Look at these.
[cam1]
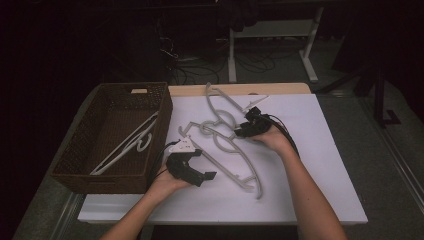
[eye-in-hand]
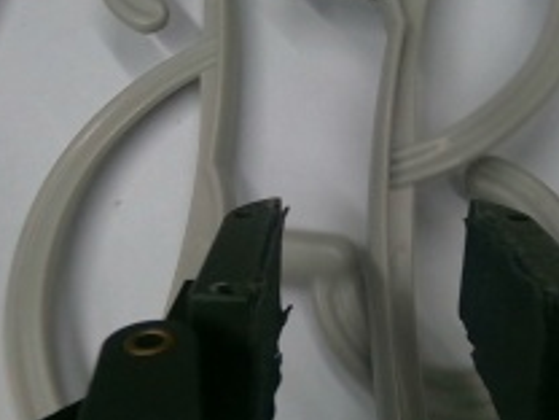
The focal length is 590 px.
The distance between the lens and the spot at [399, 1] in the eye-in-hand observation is 0.151 m.
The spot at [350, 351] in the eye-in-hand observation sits 0.128 m from the camera.
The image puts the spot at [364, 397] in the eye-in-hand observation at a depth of 0.128 m.
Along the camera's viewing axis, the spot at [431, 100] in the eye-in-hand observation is 0.155 m out.
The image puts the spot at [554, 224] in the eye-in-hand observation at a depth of 0.133 m.
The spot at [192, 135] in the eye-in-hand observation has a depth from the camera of 0.160 m.
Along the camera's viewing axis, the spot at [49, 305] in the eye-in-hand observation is 0.142 m out.
